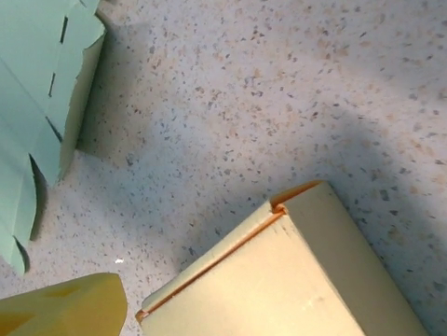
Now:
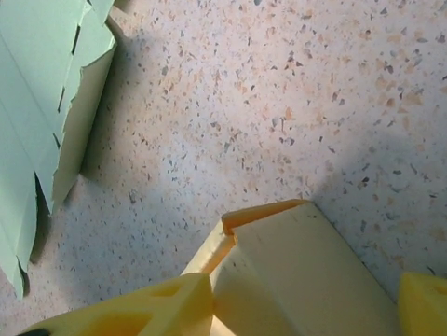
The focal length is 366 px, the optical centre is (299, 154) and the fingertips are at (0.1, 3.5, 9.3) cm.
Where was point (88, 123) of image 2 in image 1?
[84, 101]
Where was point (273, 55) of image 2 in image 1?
[242, 30]
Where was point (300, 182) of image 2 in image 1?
[269, 123]
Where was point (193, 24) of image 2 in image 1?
[174, 10]
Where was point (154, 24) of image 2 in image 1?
[139, 12]
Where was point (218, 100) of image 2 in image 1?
[200, 69]
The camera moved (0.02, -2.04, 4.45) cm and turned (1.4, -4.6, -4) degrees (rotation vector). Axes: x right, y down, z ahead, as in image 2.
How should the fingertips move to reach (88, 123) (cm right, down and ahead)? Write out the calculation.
Match in image 1: (84, 101)
Lens distortion: small
Without the rotation = (84, 101) rotated by (-1.4, 4.6, 4) degrees = (126, 99)
Disparity in x = 126 - 88 = 38 px
Pixels from centre = 126 - 299 = -173 px
Depth = (focal length * move right - pixels from centre * move ahead) / disparity = (366 * 0.02 - (-173) * 4.45) / 38 = (7.32 - (-769.85)) / 38 = 777.17 / 38 = 20.5 cm
Right of the camera ~ -12.0 cm
Down from the camera ~ -1.8 cm
From the fingertips = (right, down, depth) - fingertips = (-12.0, -1.8, 20.5) - (0.1, 3.5, 9.3) = (-12.1, -5.3, 11.2) cm
Between the fingers? no
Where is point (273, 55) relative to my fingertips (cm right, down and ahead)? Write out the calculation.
Match in image 1: (242, 30)
Lens distortion: small
Without the rotation = (242, 30) rotated by (-1.4, 4.6, 4) degrees = (280, 38)
Disparity in y = 38 - 55 = -17 px
Pixels from centre = 38 - 154 = -116 px
Depth = (focal length * move down - pixels from centre * move ahead) / disparity = (366 * (-2.04) - (-116) * 4.45) / (-17) = (-746.64 - (-516.2)) / (-17) = -230.44 / (-17) = 13.6 cm
Right of the camera = (x - centre x) * depth / focal length = (273 - 299) * 13.6 / 366 = -1.0 cm
Down from the camera = (y - centre y) * depth / focal length = (55 - 154) * 13.6 / 366 = -3.7 cm
From the fingertips = (right, down, depth) - fingertips = (-1.0, -3.7, 13.6) - (0.1, 3.5, 9.3) = (-1.1, -7.2, 4.3) cm
Between the fingers? no
